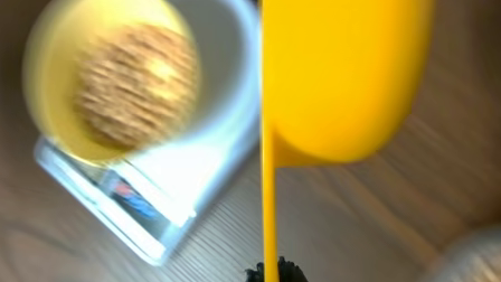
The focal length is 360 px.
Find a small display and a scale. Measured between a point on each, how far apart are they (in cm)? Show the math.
Small display: at (148, 216), depth ≈ 30.1 cm
Scale: at (148, 194), depth ≈ 29.9 cm
Gap in the image plane ≈ 1.9 cm
Depth gap = 30.1 - 29.9 = 0.2 cm
Straight-line distance = √(gap in the image plane² + depth gap²) = √(1.9² + 0.2²) = 1.9 cm
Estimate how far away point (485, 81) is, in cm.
26.2
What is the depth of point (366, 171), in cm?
28.1
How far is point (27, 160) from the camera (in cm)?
35.2
